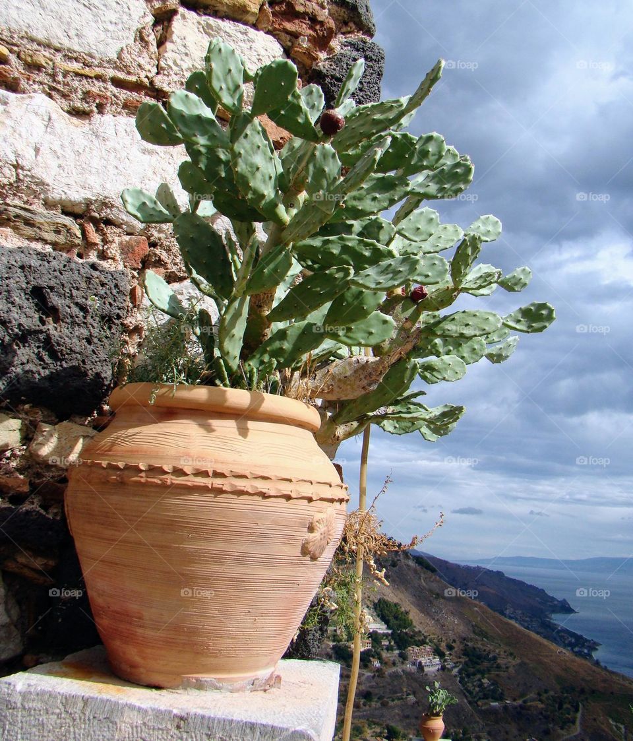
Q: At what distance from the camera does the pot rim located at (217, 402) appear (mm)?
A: 1865 millimeters
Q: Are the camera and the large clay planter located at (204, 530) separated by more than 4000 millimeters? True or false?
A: False
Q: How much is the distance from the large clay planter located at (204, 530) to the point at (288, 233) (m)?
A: 0.62 meters
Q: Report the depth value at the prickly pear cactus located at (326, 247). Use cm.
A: 196 centimeters
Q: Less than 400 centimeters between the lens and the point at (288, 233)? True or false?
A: True
